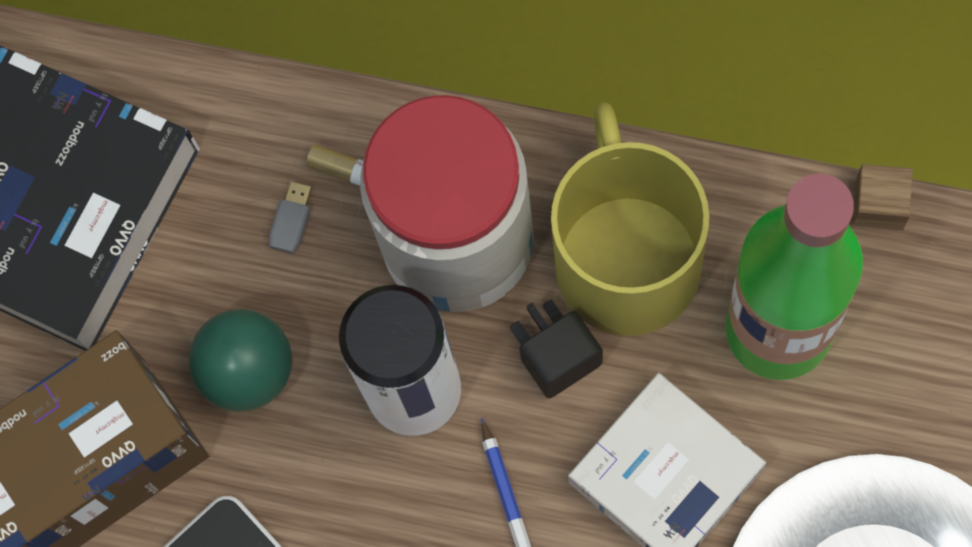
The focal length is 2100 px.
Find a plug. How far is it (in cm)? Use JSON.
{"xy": [557, 349], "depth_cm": 113.3}
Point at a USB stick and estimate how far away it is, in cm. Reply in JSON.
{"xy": [290, 219], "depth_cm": 119.3}
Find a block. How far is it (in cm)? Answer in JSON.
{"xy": [882, 197], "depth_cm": 115.8}
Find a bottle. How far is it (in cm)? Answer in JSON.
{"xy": [795, 280], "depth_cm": 100.4}
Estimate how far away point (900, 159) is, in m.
1.949
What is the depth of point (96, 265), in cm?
116.5
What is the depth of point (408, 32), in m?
2.009
